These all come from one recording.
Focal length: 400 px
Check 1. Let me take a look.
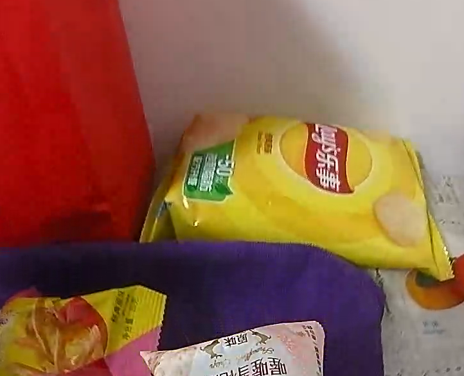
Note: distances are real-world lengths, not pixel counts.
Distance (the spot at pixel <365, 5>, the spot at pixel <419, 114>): 10.3 cm
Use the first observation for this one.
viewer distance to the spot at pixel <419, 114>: 29.6 cm
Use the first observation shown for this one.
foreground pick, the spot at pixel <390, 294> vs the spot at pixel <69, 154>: the spot at pixel <69, 154>
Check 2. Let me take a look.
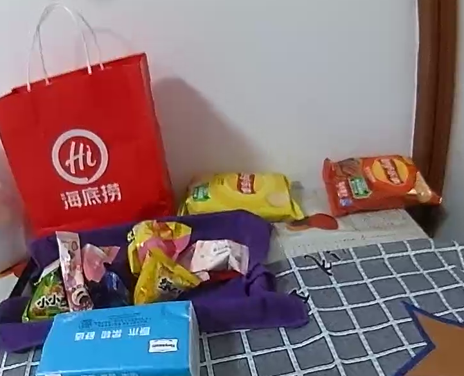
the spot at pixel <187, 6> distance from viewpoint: 58.5 cm
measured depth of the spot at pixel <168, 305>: 37.8 cm
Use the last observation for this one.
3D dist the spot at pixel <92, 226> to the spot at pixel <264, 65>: 37.5 cm
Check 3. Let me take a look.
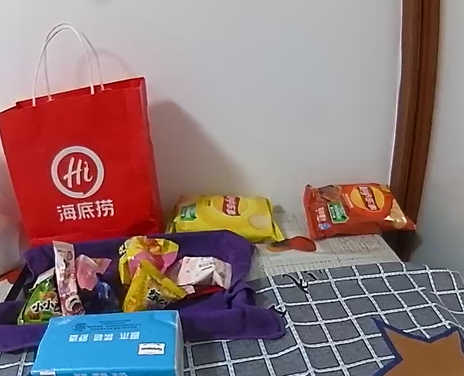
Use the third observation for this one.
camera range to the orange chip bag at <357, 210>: 67.8 cm
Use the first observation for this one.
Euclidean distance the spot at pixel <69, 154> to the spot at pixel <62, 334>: 8.2 cm
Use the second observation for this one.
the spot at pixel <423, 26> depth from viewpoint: 60.7 cm
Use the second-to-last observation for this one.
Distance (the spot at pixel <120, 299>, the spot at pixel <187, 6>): 45.1 cm
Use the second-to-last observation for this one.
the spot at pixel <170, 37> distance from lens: 60.3 cm
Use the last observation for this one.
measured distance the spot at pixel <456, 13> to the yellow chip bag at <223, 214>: 54.1 cm
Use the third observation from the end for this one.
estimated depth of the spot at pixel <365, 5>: 24.7 cm
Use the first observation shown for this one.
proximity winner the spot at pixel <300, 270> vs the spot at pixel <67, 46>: the spot at pixel <67, 46>
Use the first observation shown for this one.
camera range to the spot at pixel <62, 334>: 14.5 cm
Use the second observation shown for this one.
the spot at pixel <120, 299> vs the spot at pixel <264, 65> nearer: the spot at pixel <120, 299>
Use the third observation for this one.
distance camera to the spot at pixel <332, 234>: 66.5 cm
